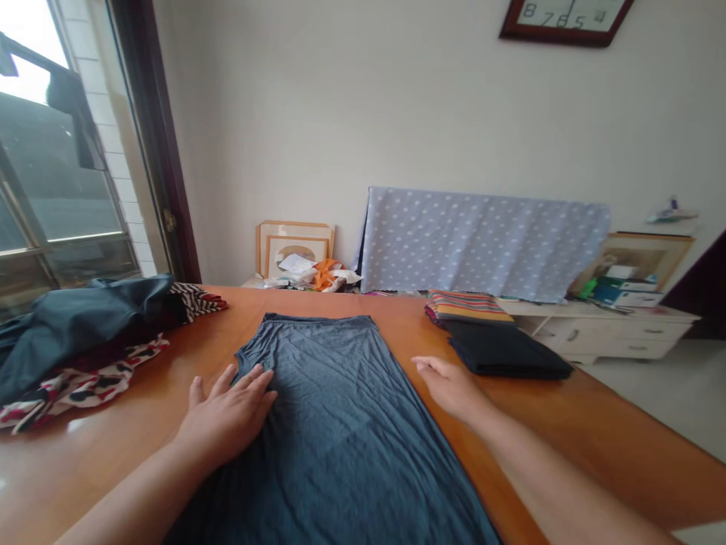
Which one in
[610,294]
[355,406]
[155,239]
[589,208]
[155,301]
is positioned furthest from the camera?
[610,294]

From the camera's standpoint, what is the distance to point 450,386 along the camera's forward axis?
1.095ft

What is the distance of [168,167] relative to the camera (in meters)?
1.040

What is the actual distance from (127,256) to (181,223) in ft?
2.783

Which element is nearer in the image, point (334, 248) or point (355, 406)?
point (355, 406)

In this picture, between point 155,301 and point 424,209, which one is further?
point 424,209

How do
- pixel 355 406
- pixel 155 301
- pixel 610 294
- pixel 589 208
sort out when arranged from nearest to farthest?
pixel 355 406
pixel 155 301
pixel 589 208
pixel 610 294

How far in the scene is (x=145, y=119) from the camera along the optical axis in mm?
914

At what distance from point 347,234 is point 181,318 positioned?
1.141 metres

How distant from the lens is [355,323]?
2.046ft

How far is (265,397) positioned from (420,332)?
0.445 meters

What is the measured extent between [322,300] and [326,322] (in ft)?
0.564

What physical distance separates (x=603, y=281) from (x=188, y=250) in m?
2.726

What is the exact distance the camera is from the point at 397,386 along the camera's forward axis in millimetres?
425

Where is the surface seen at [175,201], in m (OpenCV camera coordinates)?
(-0.930, -0.464, 1.107)

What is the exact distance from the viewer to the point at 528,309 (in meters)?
1.663

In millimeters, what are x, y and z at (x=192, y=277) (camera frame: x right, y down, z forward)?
(-1050, 38, 1356)

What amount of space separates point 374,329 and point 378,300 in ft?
0.760

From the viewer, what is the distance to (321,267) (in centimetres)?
137.2

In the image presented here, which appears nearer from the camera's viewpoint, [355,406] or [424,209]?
[355,406]

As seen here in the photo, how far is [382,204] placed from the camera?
125.0 cm

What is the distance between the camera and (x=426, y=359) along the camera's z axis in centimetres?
41.6

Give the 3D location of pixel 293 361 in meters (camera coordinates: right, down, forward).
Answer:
(-0.140, 0.234, 0.456)
